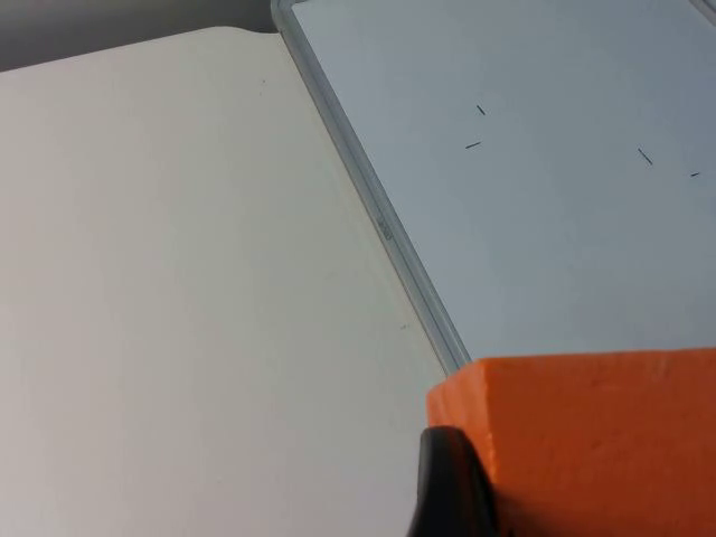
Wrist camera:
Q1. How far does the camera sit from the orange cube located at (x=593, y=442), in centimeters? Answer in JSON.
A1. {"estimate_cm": 10.9}

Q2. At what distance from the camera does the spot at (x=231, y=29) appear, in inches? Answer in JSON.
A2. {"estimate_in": 25.7}

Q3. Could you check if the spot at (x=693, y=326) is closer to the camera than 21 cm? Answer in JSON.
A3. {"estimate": false}

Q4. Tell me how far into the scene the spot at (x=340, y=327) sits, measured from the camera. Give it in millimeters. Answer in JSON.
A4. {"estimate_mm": 465}

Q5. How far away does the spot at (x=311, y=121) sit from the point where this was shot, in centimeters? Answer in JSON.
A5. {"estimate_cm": 58.0}

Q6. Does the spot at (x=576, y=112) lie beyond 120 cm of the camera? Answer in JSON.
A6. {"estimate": false}

